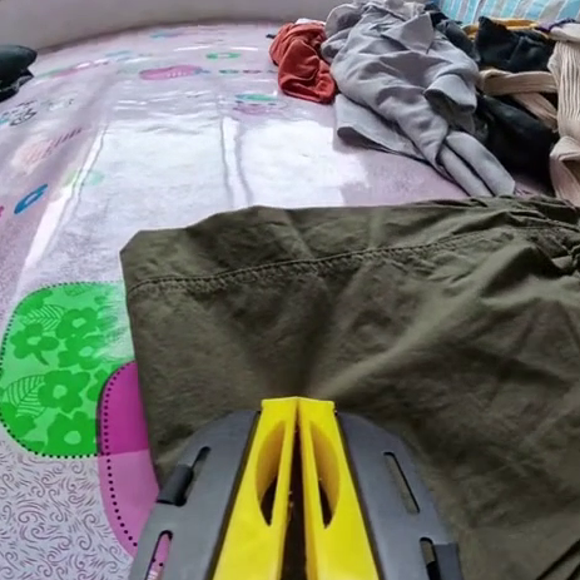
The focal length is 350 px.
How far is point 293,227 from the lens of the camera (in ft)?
0.915

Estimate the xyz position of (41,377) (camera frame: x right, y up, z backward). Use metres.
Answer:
(-0.162, -0.046, -0.194)

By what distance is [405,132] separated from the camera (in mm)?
536

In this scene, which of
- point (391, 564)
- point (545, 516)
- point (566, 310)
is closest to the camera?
point (391, 564)

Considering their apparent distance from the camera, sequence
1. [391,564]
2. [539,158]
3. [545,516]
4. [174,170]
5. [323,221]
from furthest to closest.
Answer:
[539,158]
[174,170]
[323,221]
[545,516]
[391,564]

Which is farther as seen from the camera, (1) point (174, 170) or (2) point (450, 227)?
(1) point (174, 170)

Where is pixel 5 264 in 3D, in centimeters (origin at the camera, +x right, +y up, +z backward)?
(-25.4, 4.3, -26.9)

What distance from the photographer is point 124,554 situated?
127 millimetres

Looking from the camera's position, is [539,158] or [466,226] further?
[539,158]

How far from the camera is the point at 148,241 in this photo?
0.834 ft

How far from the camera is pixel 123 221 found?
1.059 ft

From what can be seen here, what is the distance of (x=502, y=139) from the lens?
0.568 m

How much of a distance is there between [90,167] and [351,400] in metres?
0.418

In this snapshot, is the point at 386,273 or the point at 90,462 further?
the point at 386,273

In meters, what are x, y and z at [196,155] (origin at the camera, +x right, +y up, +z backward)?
(-0.112, 0.171, -0.434)

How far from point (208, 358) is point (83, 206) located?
0.851 ft

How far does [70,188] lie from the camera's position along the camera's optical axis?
0.366 m

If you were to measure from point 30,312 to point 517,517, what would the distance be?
13.92 inches

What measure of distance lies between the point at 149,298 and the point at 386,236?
0.602 feet

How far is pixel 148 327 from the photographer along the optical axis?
20.4cm

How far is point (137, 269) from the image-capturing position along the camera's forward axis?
235 millimetres

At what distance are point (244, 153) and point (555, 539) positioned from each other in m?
0.483

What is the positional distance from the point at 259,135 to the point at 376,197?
0.199 meters
